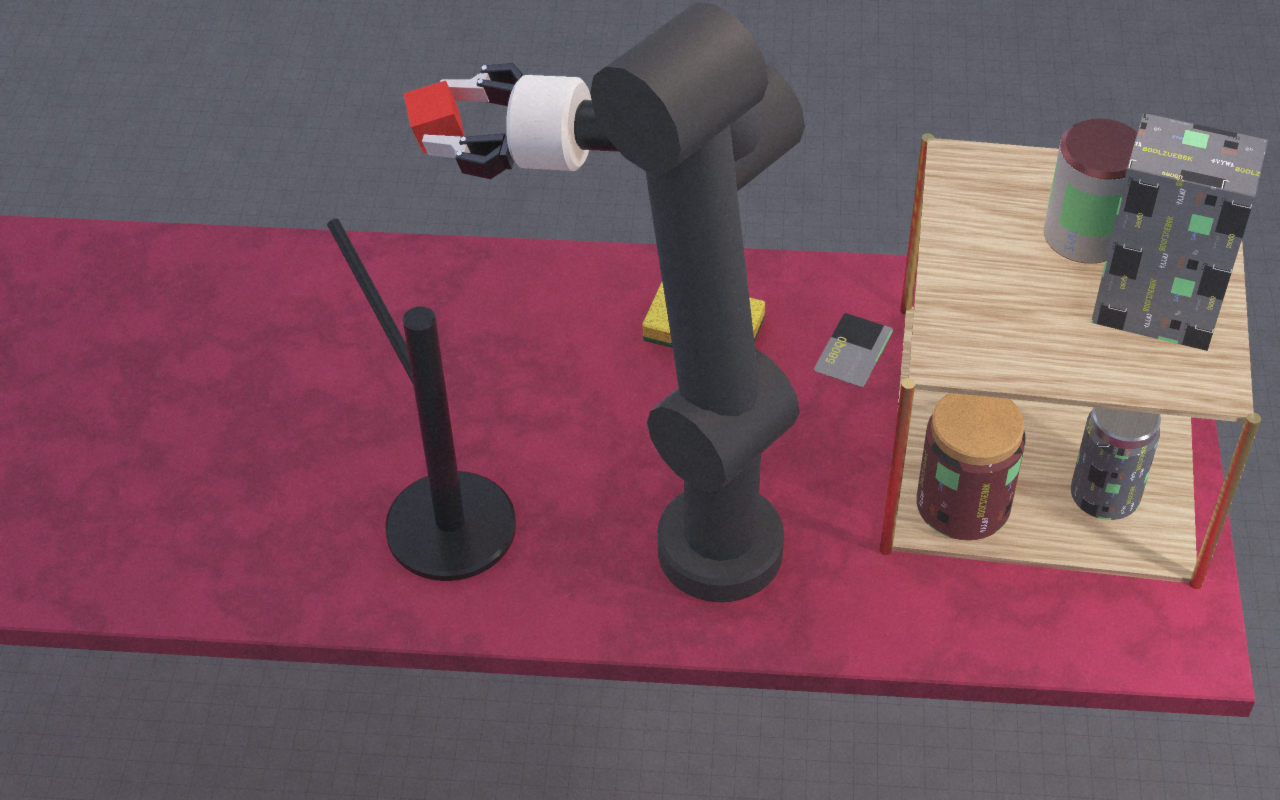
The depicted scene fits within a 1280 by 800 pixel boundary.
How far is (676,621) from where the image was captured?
1780 mm

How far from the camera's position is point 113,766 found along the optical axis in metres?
2.469

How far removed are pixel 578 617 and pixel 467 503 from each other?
16.1cm

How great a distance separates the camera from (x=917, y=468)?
6.164 feet

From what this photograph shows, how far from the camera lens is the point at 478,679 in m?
2.542

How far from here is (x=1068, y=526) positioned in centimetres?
183.2

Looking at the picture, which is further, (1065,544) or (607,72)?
(1065,544)

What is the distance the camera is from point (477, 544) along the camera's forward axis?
182.2 centimetres

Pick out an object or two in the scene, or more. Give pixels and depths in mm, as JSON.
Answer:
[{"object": "block", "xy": [433, 112], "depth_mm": 1698}, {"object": "jar", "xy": [1114, 462], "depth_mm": 1765}]

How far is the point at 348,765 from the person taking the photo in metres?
2.464

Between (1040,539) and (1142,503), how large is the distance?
0.108m

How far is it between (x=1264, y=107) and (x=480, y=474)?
6.070 feet

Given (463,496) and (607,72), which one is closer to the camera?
(607,72)

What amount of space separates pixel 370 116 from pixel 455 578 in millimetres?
1587

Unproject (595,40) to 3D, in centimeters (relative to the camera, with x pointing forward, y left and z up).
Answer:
(335.1, 7.6, 61.1)

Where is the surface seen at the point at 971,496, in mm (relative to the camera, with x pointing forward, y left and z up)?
(1765, -297, -86)

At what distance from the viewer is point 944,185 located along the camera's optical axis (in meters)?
1.794

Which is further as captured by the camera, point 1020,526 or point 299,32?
point 299,32
